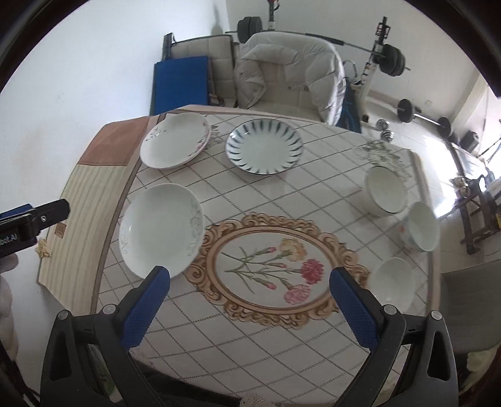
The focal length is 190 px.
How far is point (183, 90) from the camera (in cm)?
82.4
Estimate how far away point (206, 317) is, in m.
0.311
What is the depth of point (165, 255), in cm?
36.3
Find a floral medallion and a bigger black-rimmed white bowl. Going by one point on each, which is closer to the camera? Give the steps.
Floral medallion: pixel (265, 267), depth ≈ 34.2 cm
Bigger black-rimmed white bowl: pixel (261, 146), depth ≈ 44.4 cm
Comparison: 34.2 < 44.4
Closer: floral medallion
